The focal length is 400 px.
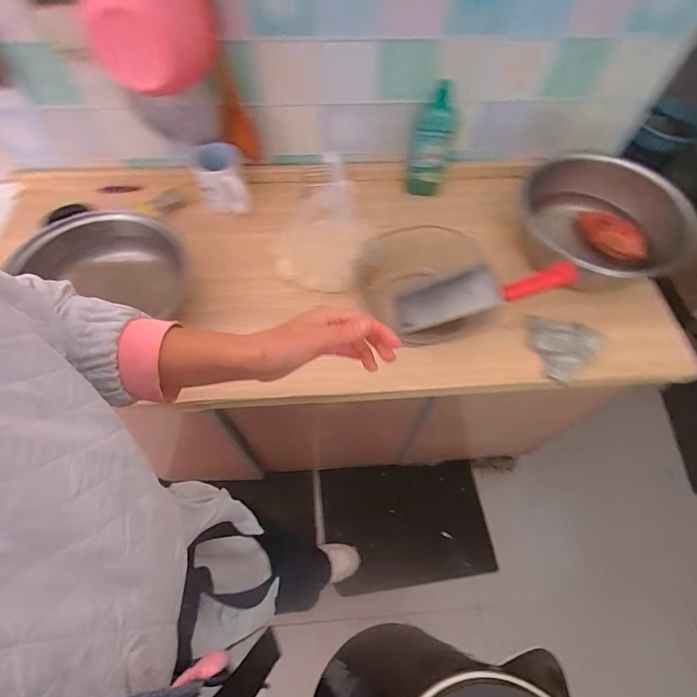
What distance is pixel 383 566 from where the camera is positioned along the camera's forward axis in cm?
114.6

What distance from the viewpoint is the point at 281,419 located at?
788 mm

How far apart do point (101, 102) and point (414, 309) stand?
2.125 feet

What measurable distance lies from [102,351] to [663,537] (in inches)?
63.29

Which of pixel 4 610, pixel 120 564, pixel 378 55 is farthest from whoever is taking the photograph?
pixel 378 55

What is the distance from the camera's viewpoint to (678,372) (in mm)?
624

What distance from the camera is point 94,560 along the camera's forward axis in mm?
200

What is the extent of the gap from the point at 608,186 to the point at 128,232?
878 millimetres

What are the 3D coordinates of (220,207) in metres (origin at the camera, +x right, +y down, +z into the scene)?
(-0.247, -0.272, 0.770)

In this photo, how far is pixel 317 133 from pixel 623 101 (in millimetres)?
586

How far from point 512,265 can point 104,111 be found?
770 mm

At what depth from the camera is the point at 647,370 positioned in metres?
0.629

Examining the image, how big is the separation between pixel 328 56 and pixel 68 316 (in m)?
0.615

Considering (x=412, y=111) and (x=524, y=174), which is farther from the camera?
(x=524, y=174)

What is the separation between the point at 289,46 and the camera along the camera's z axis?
24.99 inches

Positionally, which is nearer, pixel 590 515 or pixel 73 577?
pixel 73 577

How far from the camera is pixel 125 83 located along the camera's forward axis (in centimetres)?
62.7

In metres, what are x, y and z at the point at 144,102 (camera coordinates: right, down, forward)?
(-0.347, -0.417, 0.676)

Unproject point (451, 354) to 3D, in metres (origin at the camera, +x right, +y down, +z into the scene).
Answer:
(0.166, 0.010, 0.639)

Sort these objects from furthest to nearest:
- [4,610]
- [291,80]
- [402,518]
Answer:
[402,518], [291,80], [4,610]

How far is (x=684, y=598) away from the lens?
1174 millimetres

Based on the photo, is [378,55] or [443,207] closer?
[378,55]

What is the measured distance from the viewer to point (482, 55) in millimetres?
654
